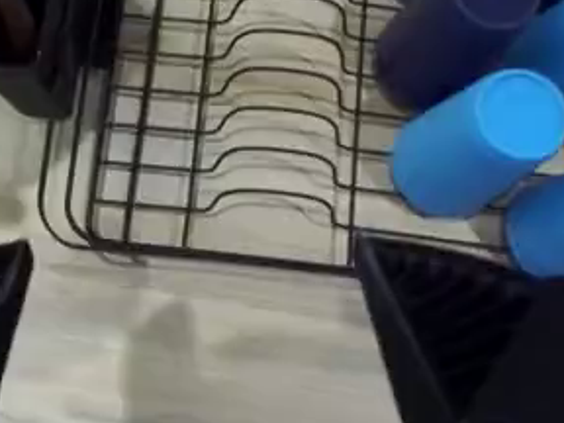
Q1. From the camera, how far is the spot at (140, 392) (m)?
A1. ~0.46 m.

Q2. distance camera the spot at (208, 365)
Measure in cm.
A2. ~48 cm.

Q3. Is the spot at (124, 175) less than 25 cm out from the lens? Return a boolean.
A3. False

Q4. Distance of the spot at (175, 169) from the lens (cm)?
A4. ~49 cm.

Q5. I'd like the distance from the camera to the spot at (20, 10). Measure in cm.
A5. ~40 cm.

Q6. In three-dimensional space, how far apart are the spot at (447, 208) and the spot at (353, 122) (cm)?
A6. ~9 cm.

